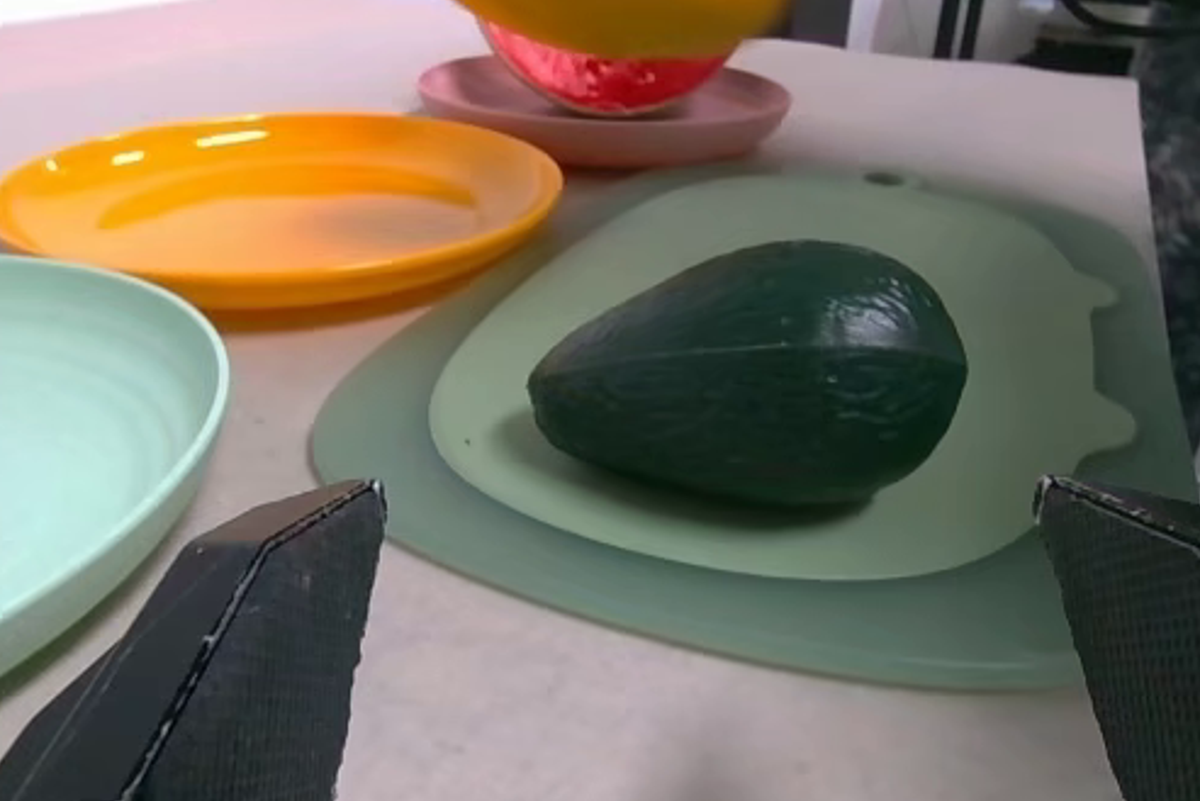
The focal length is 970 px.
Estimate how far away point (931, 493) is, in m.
0.207
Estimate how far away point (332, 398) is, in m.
0.237
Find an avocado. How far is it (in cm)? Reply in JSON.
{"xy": [789, 373], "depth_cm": 17.3}
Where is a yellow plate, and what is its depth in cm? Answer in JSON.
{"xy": [249, 210], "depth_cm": 35.5}
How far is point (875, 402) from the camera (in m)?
0.174
